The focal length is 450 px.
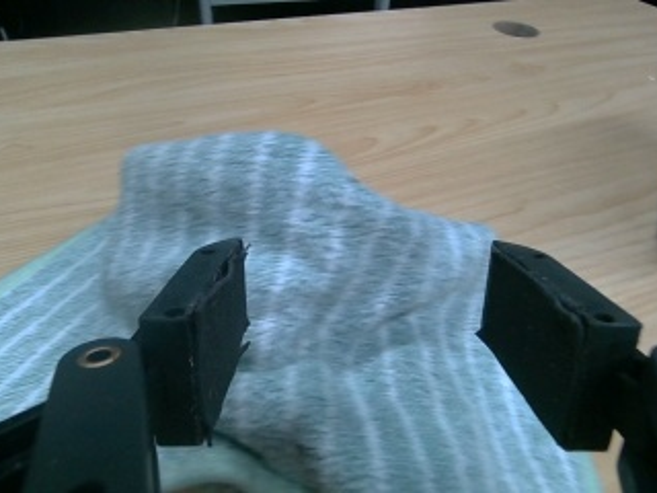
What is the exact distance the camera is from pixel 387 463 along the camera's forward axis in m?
0.14

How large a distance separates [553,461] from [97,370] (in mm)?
152

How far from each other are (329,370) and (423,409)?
1.42 inches

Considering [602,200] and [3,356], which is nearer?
[3,356]

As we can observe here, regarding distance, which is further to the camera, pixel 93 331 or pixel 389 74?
pixel 389 74

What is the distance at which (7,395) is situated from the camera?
0.502ft

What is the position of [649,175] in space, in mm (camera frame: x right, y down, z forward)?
(212, -47, 294)

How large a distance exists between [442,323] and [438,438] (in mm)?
47

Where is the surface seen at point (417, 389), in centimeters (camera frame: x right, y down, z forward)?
(3.3, 5.3, 16.4)

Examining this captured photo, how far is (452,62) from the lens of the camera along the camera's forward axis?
1.328 ft

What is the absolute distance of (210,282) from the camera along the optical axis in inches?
3.16

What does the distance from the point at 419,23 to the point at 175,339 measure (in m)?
0.49

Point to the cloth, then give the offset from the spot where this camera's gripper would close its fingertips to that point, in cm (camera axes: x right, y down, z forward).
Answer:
(329, 255), offset (-0.8, -0.4, 5.8)

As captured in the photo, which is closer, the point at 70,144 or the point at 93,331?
the point at 93,331

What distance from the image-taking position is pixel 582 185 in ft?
0.92

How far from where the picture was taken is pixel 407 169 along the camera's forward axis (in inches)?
10.96

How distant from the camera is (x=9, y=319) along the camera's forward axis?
0.18 m

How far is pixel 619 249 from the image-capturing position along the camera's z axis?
240 millimetres
